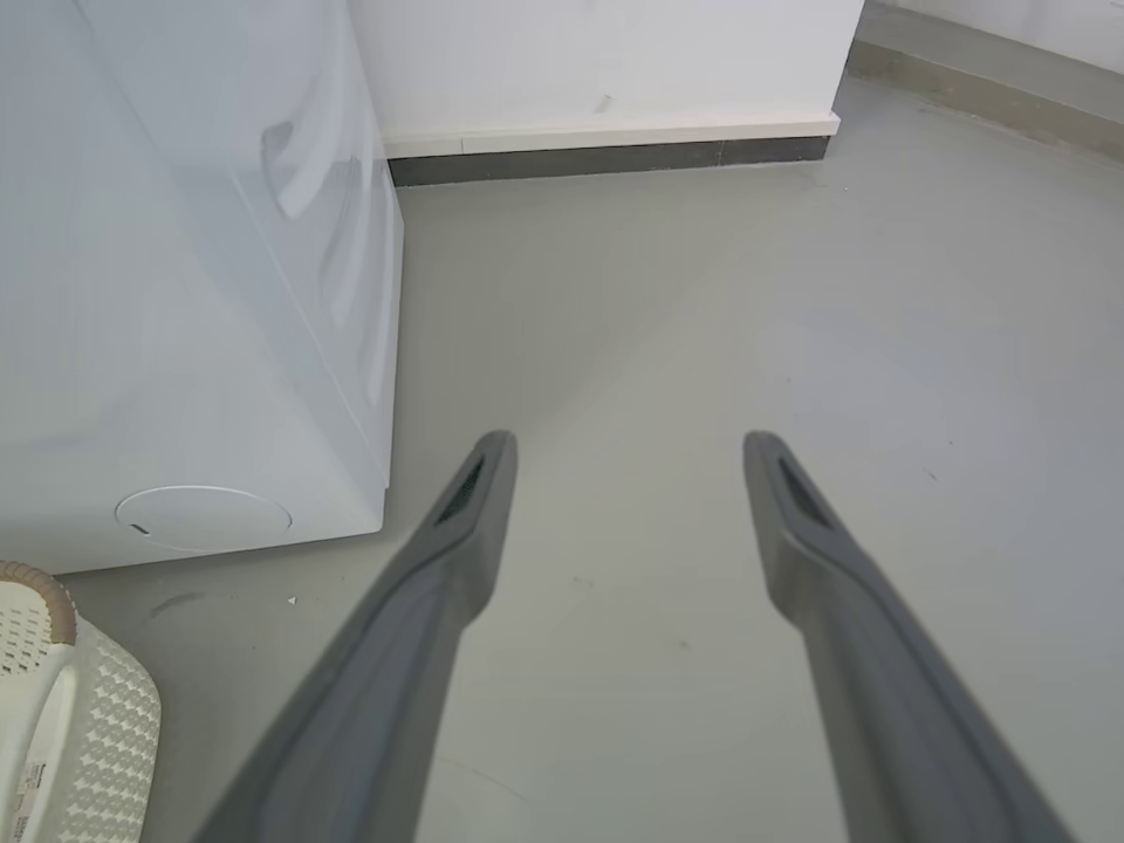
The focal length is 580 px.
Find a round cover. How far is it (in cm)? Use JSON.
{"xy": [203, 516], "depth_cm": 43.0}
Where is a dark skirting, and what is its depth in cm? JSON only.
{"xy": [601, 158], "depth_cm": 87.6}
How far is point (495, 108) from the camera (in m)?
0.80
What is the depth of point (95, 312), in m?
0.28
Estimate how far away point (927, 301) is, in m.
0.75
